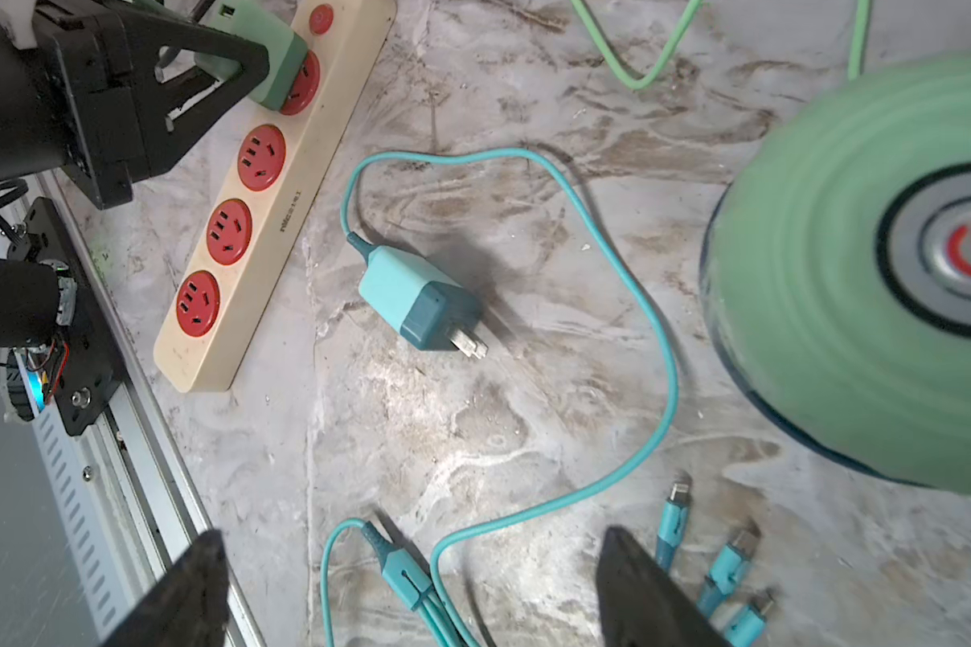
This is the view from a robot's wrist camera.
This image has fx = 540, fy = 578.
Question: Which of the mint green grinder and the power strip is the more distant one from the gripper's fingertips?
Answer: The power strip.

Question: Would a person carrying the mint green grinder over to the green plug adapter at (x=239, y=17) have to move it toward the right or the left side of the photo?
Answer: Left.

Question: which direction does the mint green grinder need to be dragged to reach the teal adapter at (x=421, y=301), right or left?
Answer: Left.

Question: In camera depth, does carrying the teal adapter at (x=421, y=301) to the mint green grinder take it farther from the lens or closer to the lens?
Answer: Closer.

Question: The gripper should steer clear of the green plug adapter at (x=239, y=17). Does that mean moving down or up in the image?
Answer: Down.

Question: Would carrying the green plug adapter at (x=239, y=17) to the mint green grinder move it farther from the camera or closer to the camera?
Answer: Closer.

